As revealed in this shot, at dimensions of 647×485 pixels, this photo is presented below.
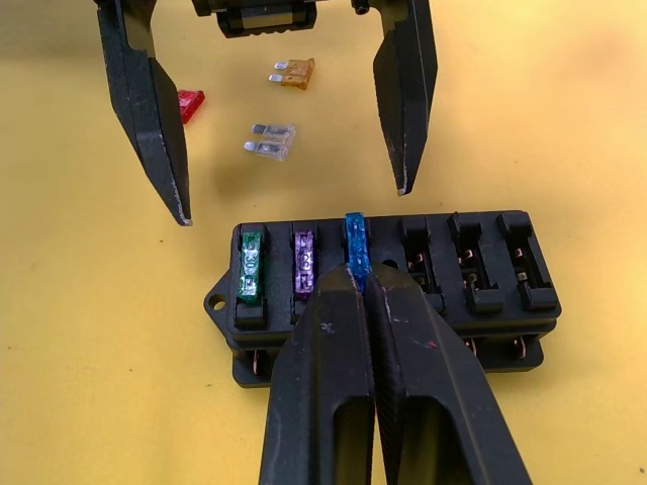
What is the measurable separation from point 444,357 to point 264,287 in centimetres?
5.9

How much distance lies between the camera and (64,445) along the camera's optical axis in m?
0.112

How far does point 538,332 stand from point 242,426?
90 millimetres

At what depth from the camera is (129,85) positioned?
0.118 metres

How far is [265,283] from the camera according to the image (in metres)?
0.112

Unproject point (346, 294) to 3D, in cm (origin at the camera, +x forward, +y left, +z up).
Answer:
(7.7, -0.5, -1.2)

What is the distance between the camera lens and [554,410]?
4.65 inches

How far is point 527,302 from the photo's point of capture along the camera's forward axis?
0.353 ft

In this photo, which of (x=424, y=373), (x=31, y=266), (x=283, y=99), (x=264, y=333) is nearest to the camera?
(x=424, y=373)

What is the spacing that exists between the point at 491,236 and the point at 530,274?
0.015m

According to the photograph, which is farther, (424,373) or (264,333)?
(264,333)

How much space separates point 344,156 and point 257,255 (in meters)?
0.077

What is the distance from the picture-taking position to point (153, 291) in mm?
137

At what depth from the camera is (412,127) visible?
4.96 inches

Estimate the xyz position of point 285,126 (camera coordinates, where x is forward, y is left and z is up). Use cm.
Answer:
(17.7, 1.6, 4.8)

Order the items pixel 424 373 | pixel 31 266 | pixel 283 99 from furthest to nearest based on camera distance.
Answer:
1. pixel 283 99
2. pixel 31 266
3. pixel 424 373

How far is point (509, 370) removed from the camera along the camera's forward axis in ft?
0.394

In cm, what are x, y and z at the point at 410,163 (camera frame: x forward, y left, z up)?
(12.7, -2.9, 2.3)

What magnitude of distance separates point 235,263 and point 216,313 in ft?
0.056

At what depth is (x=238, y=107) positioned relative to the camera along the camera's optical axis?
18.4cm

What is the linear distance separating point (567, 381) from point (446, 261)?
56 mm

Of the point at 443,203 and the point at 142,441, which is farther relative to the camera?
the point at 443,203

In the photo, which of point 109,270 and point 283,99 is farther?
point 283,99
